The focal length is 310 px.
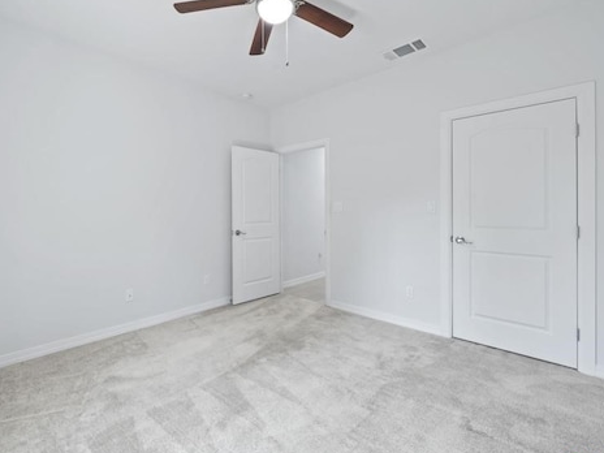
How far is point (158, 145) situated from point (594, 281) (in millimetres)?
3936

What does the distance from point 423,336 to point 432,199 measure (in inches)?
51.4

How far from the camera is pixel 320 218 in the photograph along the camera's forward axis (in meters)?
5.90

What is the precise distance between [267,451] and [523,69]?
3.29 meters

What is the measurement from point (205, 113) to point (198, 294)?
7.23 feet

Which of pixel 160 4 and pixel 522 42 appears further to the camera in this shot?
pixel 522 42

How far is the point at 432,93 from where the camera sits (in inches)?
124

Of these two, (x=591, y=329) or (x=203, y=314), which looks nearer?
(x=591, y=329)

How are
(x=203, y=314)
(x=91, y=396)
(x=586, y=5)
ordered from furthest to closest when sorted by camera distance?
(x=203, y=314) → (x=586, y=5) → (x=91, y=396)

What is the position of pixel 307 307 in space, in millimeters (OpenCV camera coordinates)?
(42, 994, 3910)

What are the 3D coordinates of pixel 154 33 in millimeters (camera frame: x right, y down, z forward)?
(-1257, -1634, 2473)

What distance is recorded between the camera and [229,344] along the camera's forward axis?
2.79m

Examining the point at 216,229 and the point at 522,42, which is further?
the point at 216,229

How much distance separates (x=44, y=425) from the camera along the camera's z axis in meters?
1.66

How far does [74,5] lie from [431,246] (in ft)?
11.9

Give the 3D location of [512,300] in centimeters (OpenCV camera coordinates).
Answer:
(173, 61, 286)

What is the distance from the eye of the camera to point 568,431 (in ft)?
6.25

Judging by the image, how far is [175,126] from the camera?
3.38 meters

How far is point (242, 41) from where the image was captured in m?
2.66

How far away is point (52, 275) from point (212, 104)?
255cm

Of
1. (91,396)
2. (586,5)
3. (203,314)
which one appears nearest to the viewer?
(91,396)

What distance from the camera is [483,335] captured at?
9.81 feet

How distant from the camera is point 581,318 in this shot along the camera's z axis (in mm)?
2576
